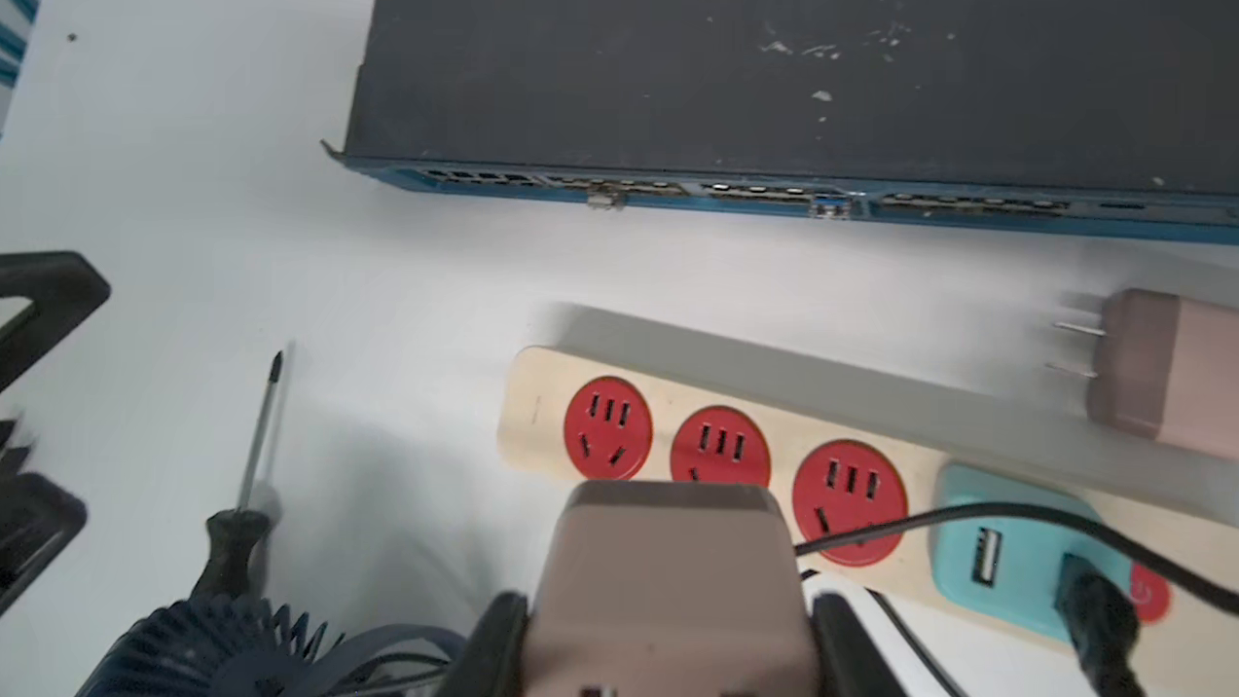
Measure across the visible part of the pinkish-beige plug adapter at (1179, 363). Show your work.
Real span ~ 4.0 cm
Opposite edges: (1162, 441), (1193, 300)
Apparent span = sqrt((1193 - 1162)**2 + (441 - 300)**2) = 144 px
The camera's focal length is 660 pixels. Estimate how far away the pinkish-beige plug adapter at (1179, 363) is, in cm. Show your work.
Distance = focal length * real span / apparent span = 660 * 4.0 / 144 = 18.3 cm
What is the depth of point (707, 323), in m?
0.27
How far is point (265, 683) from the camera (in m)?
0.24
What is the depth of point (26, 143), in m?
0.47
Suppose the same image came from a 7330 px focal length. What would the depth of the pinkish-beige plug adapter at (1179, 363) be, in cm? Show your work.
Distance = focal length * real span / apparent span = 7330 * 4.0 / 144 = 203.6 cm
